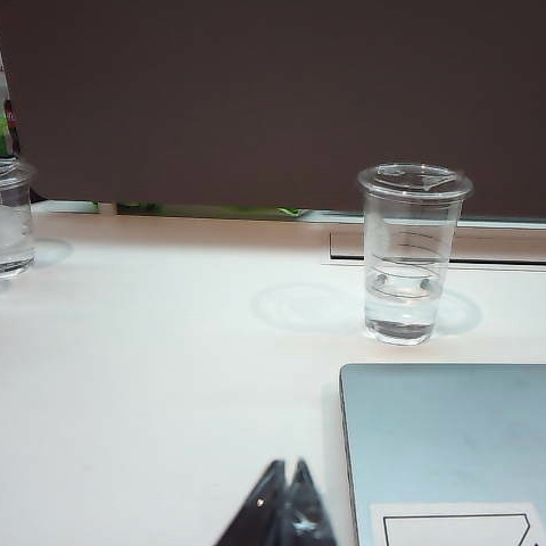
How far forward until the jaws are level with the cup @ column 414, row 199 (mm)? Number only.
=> 307
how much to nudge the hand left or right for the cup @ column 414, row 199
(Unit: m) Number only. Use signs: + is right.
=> 0.06
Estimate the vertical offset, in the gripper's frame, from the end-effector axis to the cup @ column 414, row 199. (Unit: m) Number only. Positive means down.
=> 0.06
